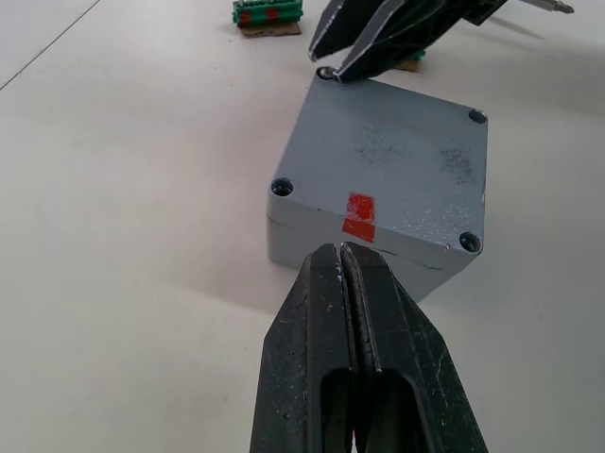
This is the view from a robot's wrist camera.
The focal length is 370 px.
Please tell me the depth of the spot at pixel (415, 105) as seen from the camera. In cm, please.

14.8

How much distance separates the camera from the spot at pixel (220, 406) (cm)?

13.8

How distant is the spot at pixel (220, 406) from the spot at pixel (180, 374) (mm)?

20

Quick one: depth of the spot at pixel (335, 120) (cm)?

13.9

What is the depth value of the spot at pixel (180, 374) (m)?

0.143

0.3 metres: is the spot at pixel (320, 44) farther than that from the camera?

No

